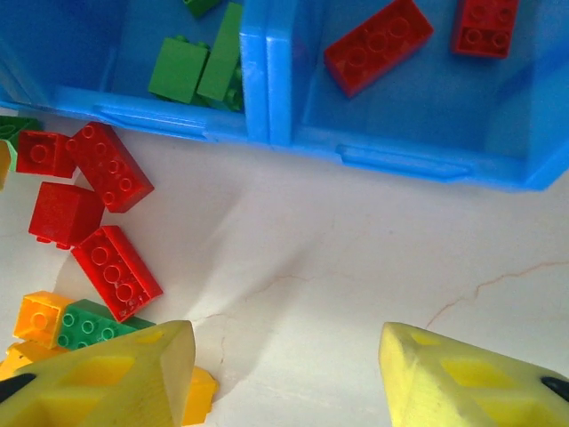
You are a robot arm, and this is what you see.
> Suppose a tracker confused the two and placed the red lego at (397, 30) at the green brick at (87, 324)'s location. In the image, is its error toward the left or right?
left
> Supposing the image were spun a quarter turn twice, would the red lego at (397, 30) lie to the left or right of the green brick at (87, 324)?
left
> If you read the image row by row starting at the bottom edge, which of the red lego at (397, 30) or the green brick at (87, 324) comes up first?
the green brick
